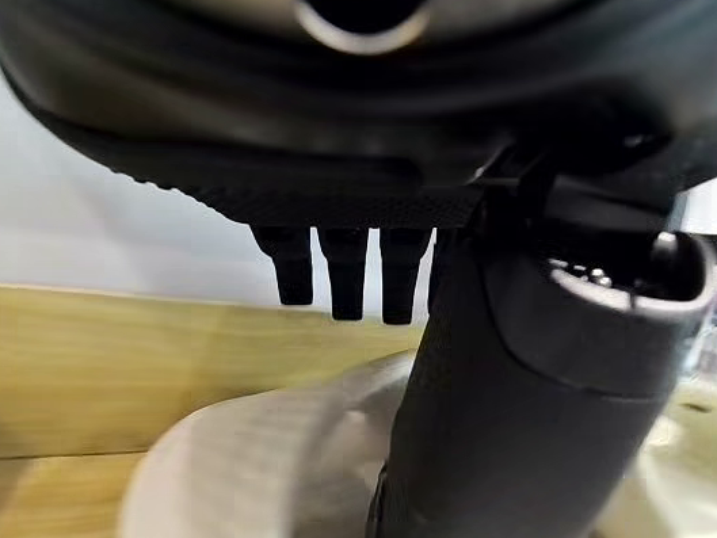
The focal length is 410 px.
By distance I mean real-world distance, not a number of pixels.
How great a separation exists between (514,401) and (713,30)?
0.168ft

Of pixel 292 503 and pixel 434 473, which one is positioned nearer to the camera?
pixel 434 473

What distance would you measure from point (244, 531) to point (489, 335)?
94 mm

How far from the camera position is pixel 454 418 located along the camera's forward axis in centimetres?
6.5

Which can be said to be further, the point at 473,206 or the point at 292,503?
the point at 292,503

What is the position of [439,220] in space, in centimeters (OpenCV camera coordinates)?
(1.5, -0.9, 7.7)

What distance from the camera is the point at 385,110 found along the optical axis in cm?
5.3

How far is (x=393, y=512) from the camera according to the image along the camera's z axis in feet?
0.270

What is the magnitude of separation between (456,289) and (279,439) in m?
0.094

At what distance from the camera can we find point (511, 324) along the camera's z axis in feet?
0.188

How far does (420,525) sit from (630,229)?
6.5cm

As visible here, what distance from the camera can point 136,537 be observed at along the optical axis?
11.2 centimetres

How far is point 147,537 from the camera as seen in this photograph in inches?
4.38

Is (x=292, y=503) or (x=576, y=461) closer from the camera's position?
(x=576, y=461)

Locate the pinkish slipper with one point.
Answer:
[244,500]

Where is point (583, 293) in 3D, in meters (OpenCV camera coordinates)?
(0.029, 0.003, 0.051)

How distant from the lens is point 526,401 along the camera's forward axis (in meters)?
0.059

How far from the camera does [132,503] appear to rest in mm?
124
